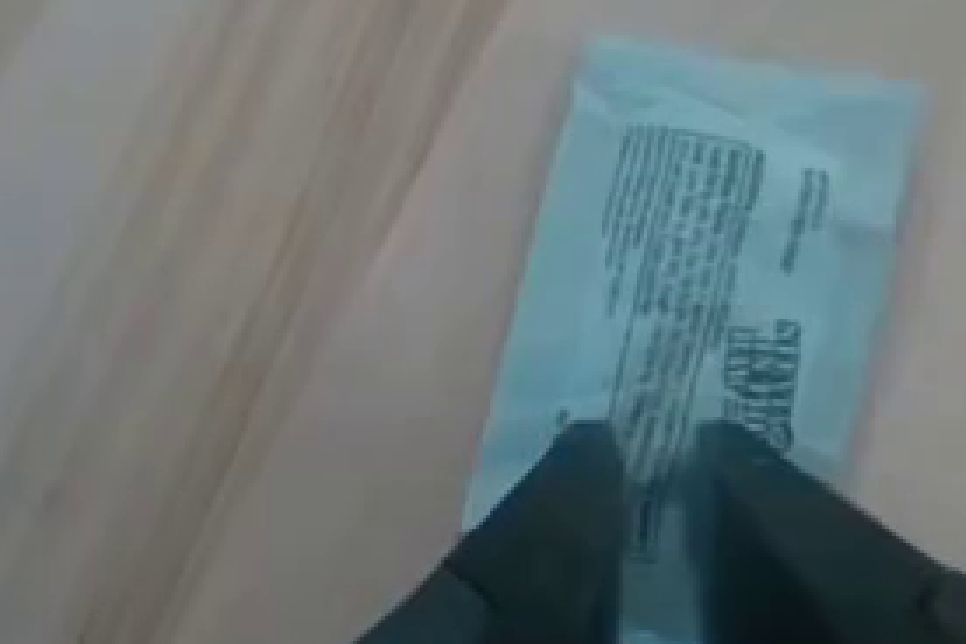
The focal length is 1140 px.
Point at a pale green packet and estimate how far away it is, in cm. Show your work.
Position in the image: (712, 243)
Edges: (623, 624), (760, 63)
Apparent size = sqrt((760 - 623)**2 + (624 - 63)**2) = 577 px
Physical size ~ 4.9 cm
Distance = focal length * physical size / apparent size = 1140 * 4.9 / 577 = 9.7 cm
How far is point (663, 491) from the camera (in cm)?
9.5
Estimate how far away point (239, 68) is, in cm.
10.5
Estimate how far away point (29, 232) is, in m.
0.099
